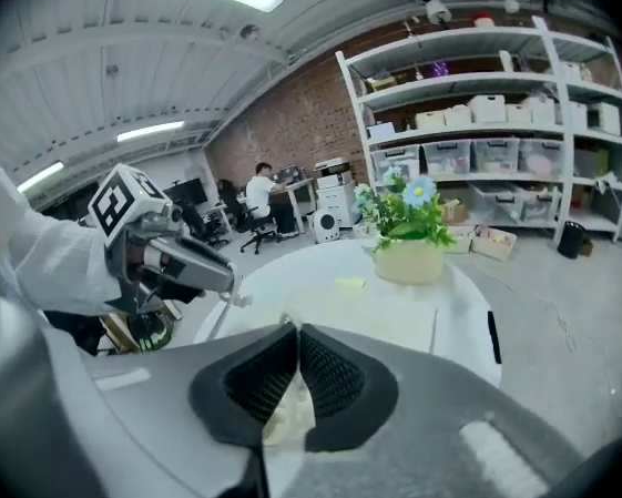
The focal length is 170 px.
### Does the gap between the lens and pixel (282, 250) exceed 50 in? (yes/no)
Yes.

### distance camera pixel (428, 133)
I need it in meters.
1.108 m or so.

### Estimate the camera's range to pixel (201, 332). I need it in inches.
About 10.5 in from the camera.

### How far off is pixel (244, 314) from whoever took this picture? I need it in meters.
About 0.284 m from the camera.

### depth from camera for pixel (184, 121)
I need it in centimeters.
Roughly 202.0 cm from the viewpoint.

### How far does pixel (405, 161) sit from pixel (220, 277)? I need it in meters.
Estimated: 1.598 m.

